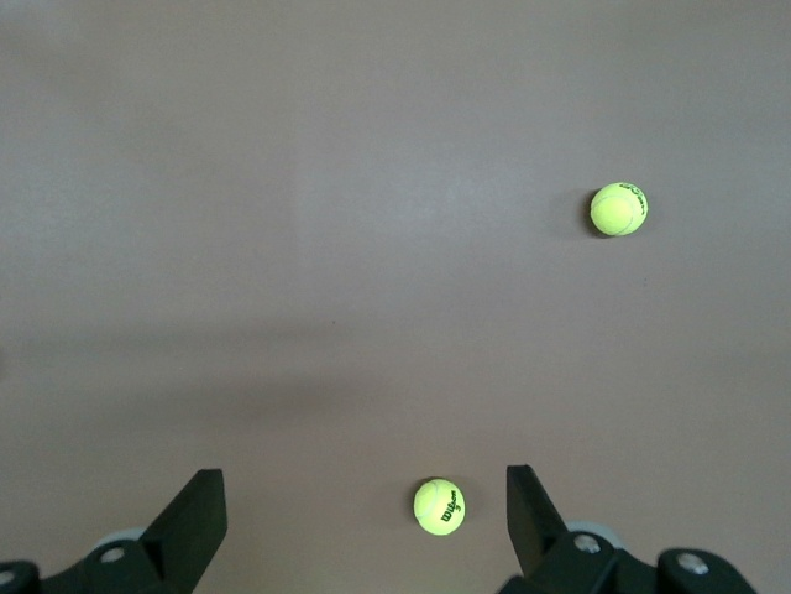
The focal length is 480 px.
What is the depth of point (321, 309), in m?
0.632
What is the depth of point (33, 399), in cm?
62.2
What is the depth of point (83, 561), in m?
0.103
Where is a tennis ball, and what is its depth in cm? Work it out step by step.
Location: (438, 500)
Opposite edges: (414, 507), (465, 507)
Size in pixels = 465 - 414 = 51 px
Physical size ~ 6.6 cm
Depth = focal length * physical size / size in pixels = 480 * 6.6 / 51 = 62.1 cm
